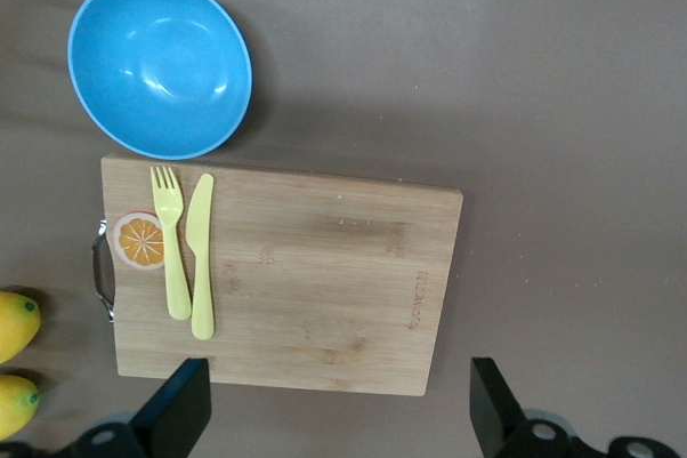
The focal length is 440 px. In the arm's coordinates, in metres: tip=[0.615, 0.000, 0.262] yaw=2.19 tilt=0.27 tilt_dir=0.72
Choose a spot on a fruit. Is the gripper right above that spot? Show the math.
Fruit: pixel (18, 310)
Going straight down, the gripper lands at: (348, 167)
Gap right in the picture ~ -0.310 m
Gap up in the picture ~ -0.117 m
Picture right, in the arm's axes = (cos(yaw), sin(yaw)) = (cos(2.19), sin(2.19)) = (-0.580, 0.814)
Picture up, in the arm's axes = (-sin(yaw), cos(yaw)) = (-0.814, -0.580)
Move = gap right * picture right + gap up * picture up = -0.310 * (-0.580, 0.814) + (-0.117) * (-0.814, -0.580) = (0.275, -0.184) m
Goal = tip + move = (0.615, 0.000) + (0.275, -0.184) = (0.890, -0.184) m
Distance to move = sqrt(0.275**2 + (-0.184)**2) = 0.331 m
Lined up (within 0.02 m)? 0.331 >= 0.02, so no
